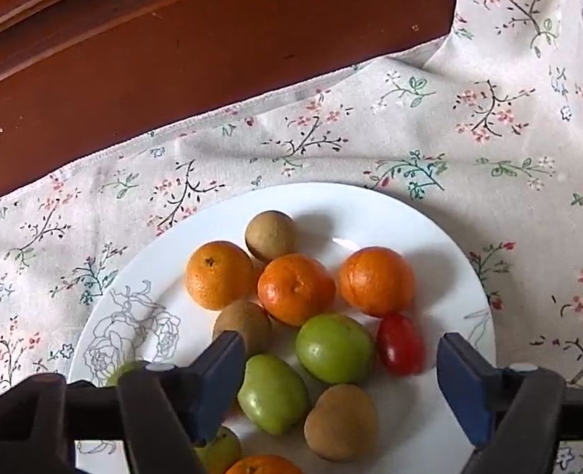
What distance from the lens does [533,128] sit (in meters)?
0.282

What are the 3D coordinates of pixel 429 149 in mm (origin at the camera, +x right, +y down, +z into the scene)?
(81, -52, 301)

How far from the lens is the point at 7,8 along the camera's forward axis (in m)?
0.271

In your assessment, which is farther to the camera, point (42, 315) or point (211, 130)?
point (211, 130)

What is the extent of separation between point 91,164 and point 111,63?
0.281 feet

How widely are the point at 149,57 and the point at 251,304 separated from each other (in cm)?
19.4

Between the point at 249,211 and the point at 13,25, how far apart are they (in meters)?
0.205

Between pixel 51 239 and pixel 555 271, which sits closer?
pixel 555 271

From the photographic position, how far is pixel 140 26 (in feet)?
1.022

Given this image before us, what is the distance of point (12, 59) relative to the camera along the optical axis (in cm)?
31.3

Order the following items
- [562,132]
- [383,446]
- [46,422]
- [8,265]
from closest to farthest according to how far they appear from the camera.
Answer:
[46,422], [383,446], [562,132], [8,265]

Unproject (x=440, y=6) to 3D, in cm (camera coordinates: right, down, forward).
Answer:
(9.8, -15.5, 31.9)

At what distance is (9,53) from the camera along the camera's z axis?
309mm

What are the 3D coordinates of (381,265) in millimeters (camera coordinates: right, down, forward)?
(37, 12, 217)

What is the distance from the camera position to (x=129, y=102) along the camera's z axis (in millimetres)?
355

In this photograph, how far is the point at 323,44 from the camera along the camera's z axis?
33.7 centimetres

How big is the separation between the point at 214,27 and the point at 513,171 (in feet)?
0.675

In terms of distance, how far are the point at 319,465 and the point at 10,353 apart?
0.216m

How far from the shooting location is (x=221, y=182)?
319 millimetres

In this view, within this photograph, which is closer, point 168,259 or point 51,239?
point 168,259

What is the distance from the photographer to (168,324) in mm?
268

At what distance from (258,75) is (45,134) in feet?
0.553

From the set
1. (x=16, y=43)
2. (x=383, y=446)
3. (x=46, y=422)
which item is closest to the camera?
(x=46, y=422)
